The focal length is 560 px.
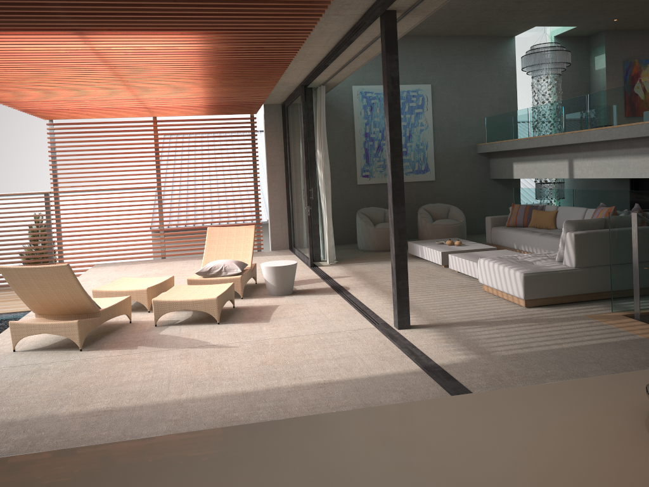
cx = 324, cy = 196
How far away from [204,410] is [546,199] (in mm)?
9233

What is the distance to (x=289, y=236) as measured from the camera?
11.5 meters

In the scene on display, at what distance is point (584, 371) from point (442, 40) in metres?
9.29

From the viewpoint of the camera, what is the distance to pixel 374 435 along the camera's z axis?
124 cm

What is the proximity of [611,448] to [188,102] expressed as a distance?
8.68m

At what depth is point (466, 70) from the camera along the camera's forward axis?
39.8ft

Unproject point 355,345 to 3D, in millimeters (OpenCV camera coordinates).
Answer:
(274, 1298, 4889)

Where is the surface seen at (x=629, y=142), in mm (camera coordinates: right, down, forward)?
(4451, -789, 8169)

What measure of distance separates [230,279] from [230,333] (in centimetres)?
156

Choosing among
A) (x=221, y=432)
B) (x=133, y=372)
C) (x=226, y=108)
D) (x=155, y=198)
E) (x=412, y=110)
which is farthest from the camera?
(x=155, y=198)

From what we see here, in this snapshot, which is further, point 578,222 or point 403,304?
point 578,222

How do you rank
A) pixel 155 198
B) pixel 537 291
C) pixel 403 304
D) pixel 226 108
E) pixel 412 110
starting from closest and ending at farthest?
pixel 403 304 → pixel 537 291 → pixel 226 108 → pixel 412 110 → pixel 155 198

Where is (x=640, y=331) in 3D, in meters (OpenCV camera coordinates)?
(2.71, 1.16, 4.80)

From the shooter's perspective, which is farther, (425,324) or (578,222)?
(578,222)

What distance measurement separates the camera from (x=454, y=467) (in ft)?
3.59

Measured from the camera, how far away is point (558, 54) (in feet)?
38.4

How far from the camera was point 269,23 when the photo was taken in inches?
184

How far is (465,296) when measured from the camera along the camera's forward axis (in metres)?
6.44

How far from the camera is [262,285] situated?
7843mm

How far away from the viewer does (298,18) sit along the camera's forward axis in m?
4.61

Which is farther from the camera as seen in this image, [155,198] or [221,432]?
[155,198]

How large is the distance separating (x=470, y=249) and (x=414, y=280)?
1359 millimetres

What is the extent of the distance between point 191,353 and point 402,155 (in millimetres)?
2586
